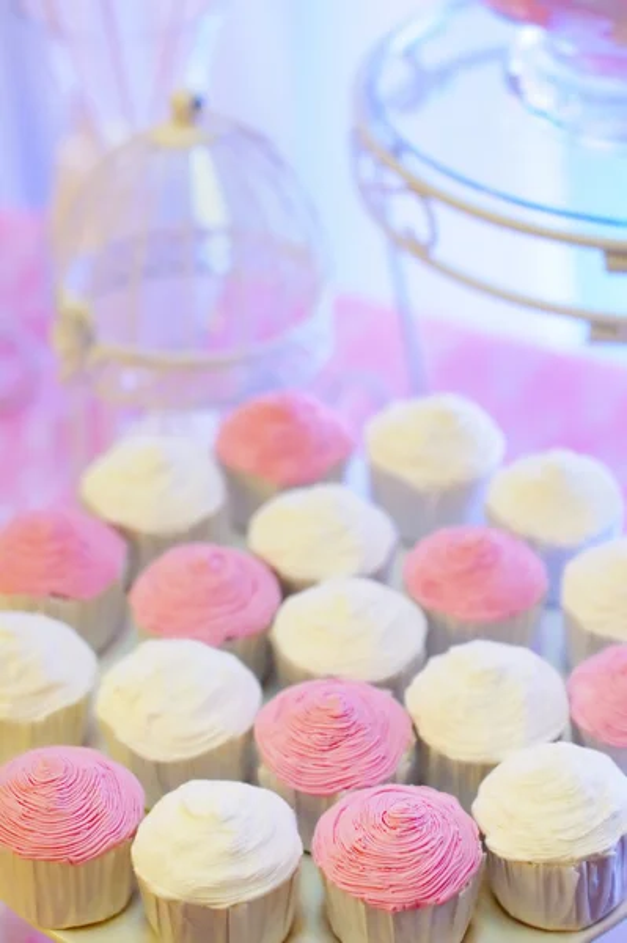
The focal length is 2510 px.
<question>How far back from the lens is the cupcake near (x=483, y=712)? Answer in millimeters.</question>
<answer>1123mm</answer>
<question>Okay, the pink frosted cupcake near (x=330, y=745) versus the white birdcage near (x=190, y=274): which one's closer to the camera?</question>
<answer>The pink frosted cupcake</answer>
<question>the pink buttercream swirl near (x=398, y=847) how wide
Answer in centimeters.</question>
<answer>7.0cm</answer>
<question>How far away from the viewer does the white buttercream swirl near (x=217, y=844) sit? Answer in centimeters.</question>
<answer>104.9cm</answer>
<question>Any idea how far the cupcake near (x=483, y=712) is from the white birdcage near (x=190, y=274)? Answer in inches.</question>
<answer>21.0in</answer>
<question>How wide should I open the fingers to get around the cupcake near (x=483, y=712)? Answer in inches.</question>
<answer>2.8in</answer>
